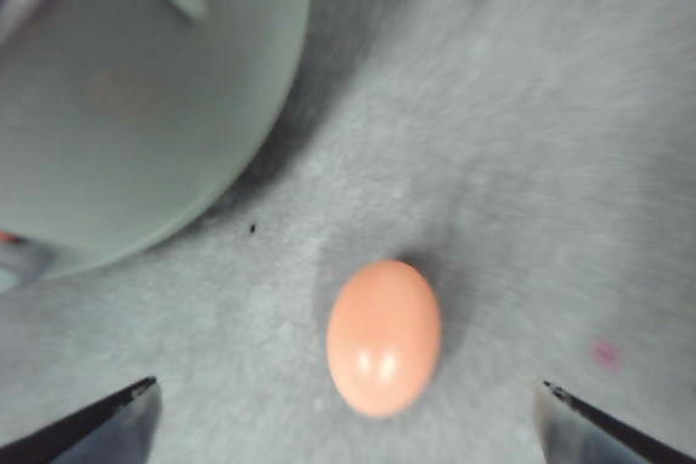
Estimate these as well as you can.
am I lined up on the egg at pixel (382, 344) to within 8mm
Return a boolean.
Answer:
false
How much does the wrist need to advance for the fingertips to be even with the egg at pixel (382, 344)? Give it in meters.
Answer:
0.060m
